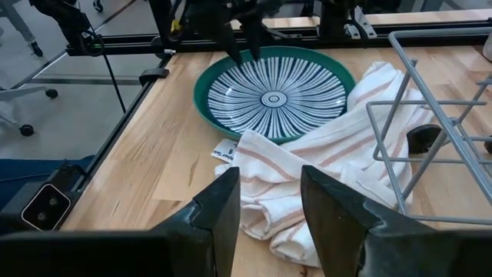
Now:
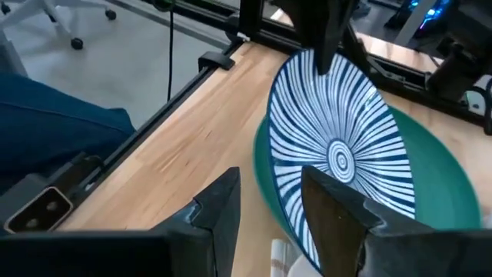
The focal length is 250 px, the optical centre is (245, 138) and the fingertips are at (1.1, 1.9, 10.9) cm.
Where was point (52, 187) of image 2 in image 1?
[49, 184]
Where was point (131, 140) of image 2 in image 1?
[103, 148]
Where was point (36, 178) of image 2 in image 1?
[34, 182]
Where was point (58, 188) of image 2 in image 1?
[55, 186]
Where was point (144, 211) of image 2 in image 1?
[129, 188]
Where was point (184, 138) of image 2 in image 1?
[146, 132]
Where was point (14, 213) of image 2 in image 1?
[25, 206]
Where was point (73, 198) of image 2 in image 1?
[70, 197]
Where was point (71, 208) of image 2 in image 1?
[69, 204]
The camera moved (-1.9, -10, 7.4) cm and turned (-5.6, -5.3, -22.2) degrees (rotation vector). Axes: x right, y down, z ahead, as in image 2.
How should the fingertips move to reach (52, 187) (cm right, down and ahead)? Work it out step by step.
Same point in image 1: (49, 184)
Lens distortion: small
Without the rotation = (49, 184) rotated by (5.6, 5.3, 22.2) degrees = (85, 90)
Parallax in y = 90 − 187 = -97 px
Pixels from centre = 90 − 138 = -48 px
Depth = (focal length × move down − pixels from centre × move ahead) ÷ parallax = (250 × (-10) − (-48) × 7.4) ÷ (-97) = (-2500 − (-355.2)) ÷ (-97) = -2144.8 ÷ (-97) = 22.1 cm
Right of the camera ≈ -17.3 cm
Down from the camera ≈ 4.4 cm
Offset = (right, down, depth) − fingertips = (-17.3, 4.4, 22.1) − (1.1, 1.9, 10.9) = (-18.4, 2.5, 11.2) cm
Would the fingertips close on that exact spot? no
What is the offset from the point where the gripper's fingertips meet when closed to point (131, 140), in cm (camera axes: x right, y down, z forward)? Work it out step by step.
Same point in image 1: (103, 148)
Lens distortion: small
Without the rotation = (103, 148) rotated by (5.6, 5.3, 22.2) degrees = (141, 76)
Parallax in y = 76 − 140 = -64 px
Pixels from centre = 76 − 138 = -62 px
Depth = (focal length × move down − pixels from centre × move ahead) ÷ parallax = (250 × (-10) − (-62) × 7.4) ÷ (-64) = (-2500 − (-458.8)) ÷ (-64) = -2041.2 ÷ (-64) = 31.9 cm
Right of the camera ≈ -14.7 cm
Down from the camera ≈ 0.2 cm
Offset = (right, down, depth) − fingertips = (-14.7, 0.2, 31.9) − (1.1, 1.9, 10.9) = (-15.8, -1.7, 21.0) cm
Would the fingertips close on that exact spot? no
